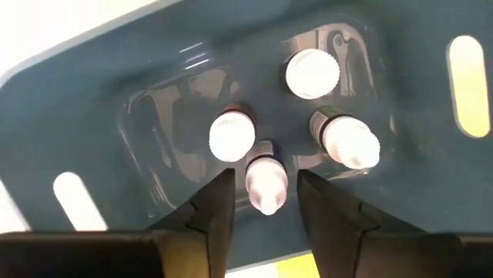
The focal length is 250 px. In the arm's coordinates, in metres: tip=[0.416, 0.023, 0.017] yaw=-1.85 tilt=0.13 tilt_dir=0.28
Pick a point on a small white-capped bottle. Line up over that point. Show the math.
Small white-capped bottle: at (266, 177)
Going straight down, the gripper lands at: (269, 180)
Error right in the picture ~ -0.002 m
Error up in the picture ~ 0.008 m
Picture right, in the arm's axes = (cos(yaw), sin(yaw)) = (cos(-1.85), sin(-1.85)) = (-0.276, -0.961)
Picture up, in the arm's axes = (-sin(yaw), cos(yaw)) = (0.961, -0.276)
Move = error right * picture right + error up * picture up = -0.002 * (-0.276, -0.961) + 0.008 * (0.961, -0.276) = (0.008, 0.000) m
New position = tip + move = (0.416, 0.023) + (0.008, 0.000) = (0.424, 0.023) m
Length of the move = sqrt(0.008**2 + 0.000**2) = 0.008 m
Lined up to begin with (within 0.02 m)? 0.008 < 0.02, so yes
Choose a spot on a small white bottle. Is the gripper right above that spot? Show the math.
Small white bottle: at (232, 132)
Going straight down, the gripper lands at: (269, 180)
Error right in the picture ~ -0.014 m
Error up in the picture ~ 0.025 m
Picture right, in the arm's axes = (cos(yaw), sin(yaw)) = (cos(-1.85), sin(-1.85)) = (-0.276, -0.961)
Picture up, in the arm's axes = (-sin(yaw), cos(yaw)) = (0.961, -0.276)
Move = error right * picture right + error up * picture up = -0.014 * (-0.276, -0.961) + 0.025 * (0.961, -0.276) = (0.028, 0.007) m
New position = tip + move = (0.416, 0.023) + (0.028, 0.007) = (0.444, 0.030) m
Length of the move = sqrt(0.028**2 + 0.007**2) = 0.029 m
Lined up (within 0.02 m)? 0.029 >= 0.02, so no
